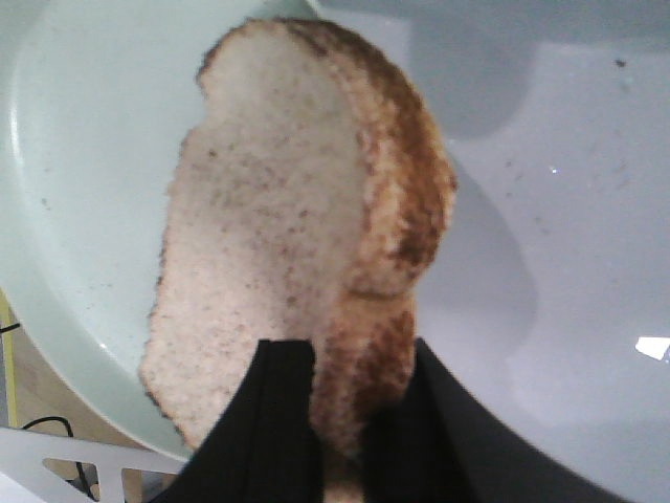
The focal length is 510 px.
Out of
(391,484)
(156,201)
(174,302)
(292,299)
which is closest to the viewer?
(391,484)

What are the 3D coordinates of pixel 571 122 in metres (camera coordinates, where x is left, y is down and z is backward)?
(-0.057, -0.028, -0.124)

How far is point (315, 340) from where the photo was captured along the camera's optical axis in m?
0.110

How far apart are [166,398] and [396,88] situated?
137mm

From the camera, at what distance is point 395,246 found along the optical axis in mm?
93

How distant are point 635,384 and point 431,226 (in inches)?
3.32

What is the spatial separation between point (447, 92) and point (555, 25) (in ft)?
0.093

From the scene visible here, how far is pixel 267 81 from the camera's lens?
117 millimetres

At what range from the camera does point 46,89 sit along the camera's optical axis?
20.1 cm

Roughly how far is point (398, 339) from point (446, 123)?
66 millimetres

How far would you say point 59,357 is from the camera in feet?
0.713

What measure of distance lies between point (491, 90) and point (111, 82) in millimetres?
131

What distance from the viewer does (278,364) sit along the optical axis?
11.0cm

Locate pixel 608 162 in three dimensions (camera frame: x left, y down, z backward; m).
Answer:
(-0.066, -0.018, -0.123)

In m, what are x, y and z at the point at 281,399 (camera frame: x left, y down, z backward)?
(0.010, 0.031, -0.100)

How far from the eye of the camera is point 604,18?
115 millimetres

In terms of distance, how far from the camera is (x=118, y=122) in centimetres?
18.8

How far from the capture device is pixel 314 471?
10.3cm

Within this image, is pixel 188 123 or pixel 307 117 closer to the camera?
pixel 307 117

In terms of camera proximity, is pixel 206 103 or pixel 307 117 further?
pixel 206 103

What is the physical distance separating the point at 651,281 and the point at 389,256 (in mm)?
74

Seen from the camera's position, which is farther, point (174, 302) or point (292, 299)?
point (174, 302)

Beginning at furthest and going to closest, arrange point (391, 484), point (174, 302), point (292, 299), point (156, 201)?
point (156, 201) > point (174, 302) > point (292, 299) > point (391, 484)
